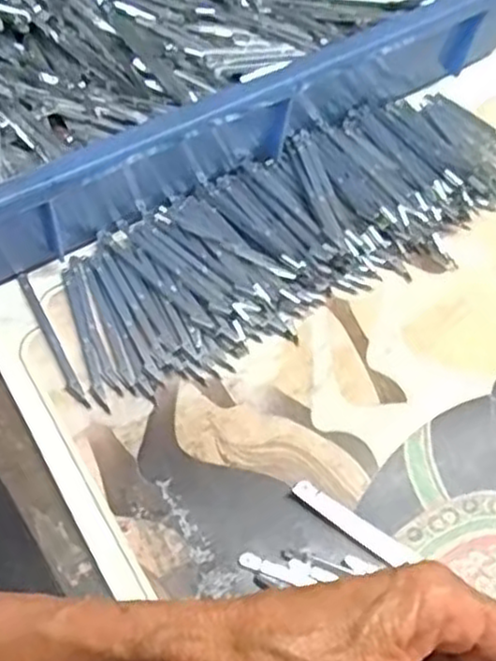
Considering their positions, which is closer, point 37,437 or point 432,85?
point 37,437

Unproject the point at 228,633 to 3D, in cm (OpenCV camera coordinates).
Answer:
(-0.6, 9.7, 22.9)

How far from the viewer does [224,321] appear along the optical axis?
39.4 cm

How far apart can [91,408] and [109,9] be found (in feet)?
0.883

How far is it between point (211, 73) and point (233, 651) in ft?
1.185

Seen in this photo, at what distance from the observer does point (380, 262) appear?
428 mm

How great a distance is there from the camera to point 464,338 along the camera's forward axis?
16.06 inches

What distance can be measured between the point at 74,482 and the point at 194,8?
317 millimetres

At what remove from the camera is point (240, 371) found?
0.387m

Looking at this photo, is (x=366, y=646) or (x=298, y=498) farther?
(x=298, y=498)

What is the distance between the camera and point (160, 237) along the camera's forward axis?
422 mm

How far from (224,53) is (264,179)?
0.296ft

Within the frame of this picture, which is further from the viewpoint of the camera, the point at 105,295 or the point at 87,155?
the point at 105,295

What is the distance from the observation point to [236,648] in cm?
22.5

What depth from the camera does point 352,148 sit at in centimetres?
45.9

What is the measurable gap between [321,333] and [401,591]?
0.189 m

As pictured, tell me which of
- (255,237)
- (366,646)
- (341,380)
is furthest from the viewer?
(255,237)

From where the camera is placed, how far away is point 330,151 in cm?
45.6

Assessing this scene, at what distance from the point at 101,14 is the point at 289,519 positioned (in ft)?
1.120

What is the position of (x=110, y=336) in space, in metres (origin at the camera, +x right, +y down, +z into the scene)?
(-0.075, 0.003, 0.391)

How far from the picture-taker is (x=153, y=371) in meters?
0.379

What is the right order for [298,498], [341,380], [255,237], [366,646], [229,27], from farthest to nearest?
[229,27] → [255,237] → [341,380] → [298,498] → [366,646]

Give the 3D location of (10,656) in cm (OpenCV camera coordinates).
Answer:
(-8.3, 11.5, 24.6)
